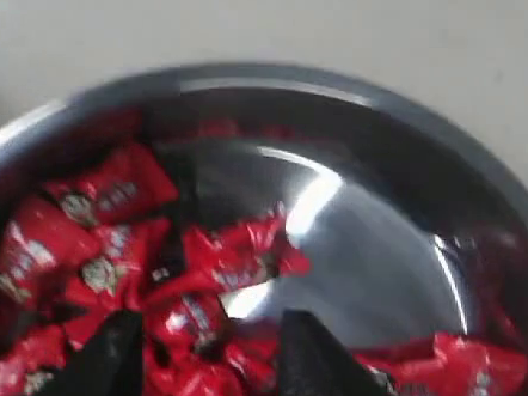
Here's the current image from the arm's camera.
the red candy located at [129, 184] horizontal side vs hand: left
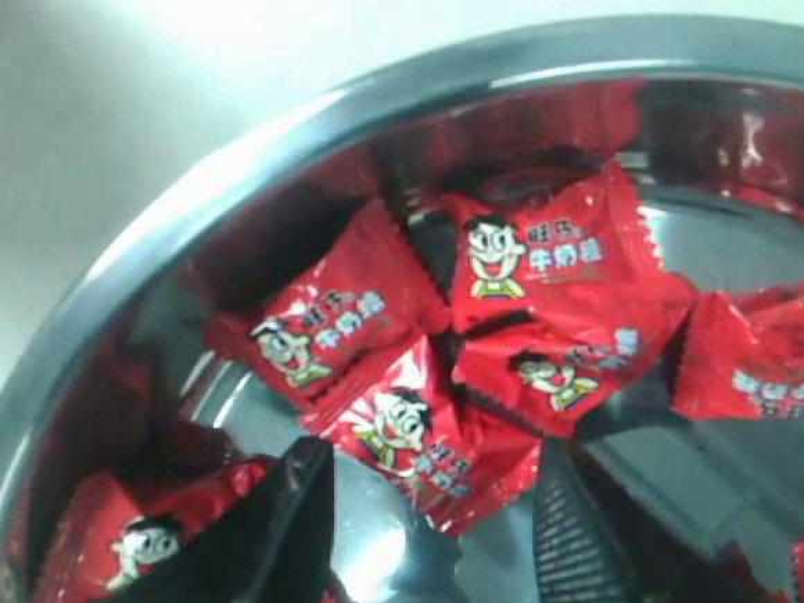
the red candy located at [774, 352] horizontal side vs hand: right
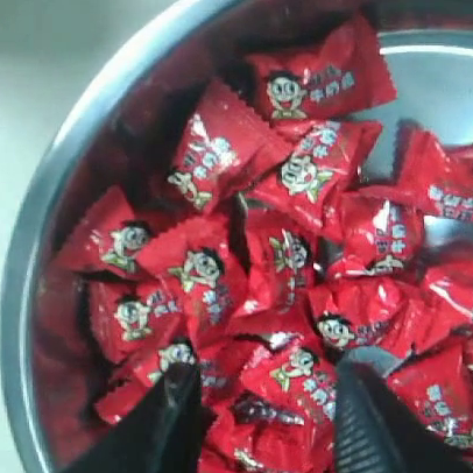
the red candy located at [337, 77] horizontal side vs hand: right
